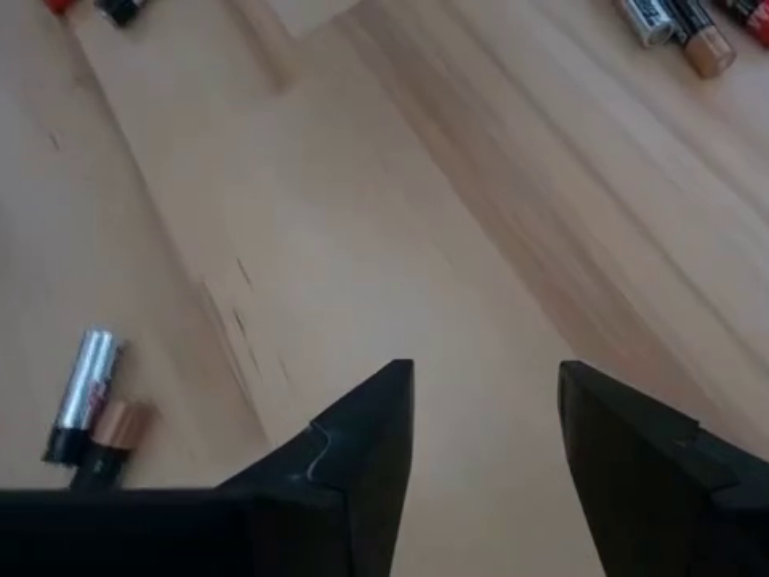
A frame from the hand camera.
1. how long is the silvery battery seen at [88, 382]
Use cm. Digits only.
4.9
